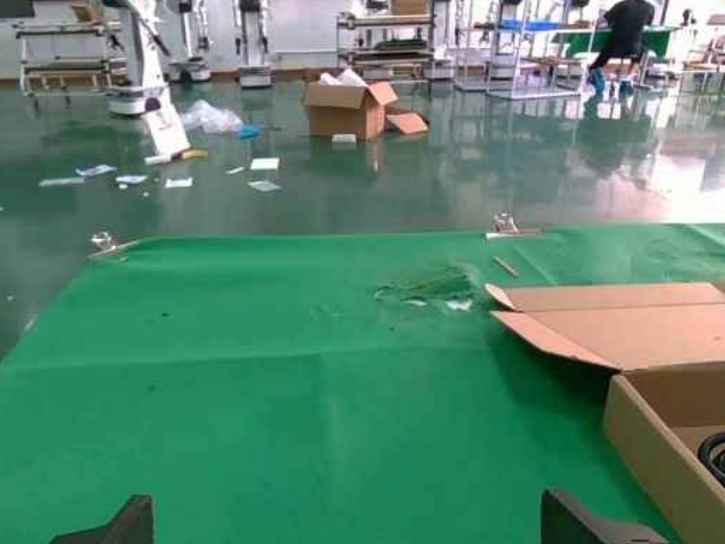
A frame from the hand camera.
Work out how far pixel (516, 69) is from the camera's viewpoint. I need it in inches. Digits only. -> 195.2
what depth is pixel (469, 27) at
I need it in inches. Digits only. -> 206.0
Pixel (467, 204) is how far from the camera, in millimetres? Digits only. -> 2937
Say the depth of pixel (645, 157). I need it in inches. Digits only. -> 143.1
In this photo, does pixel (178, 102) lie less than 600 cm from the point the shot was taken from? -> yes
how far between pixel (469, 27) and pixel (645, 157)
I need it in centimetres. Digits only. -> 236.6
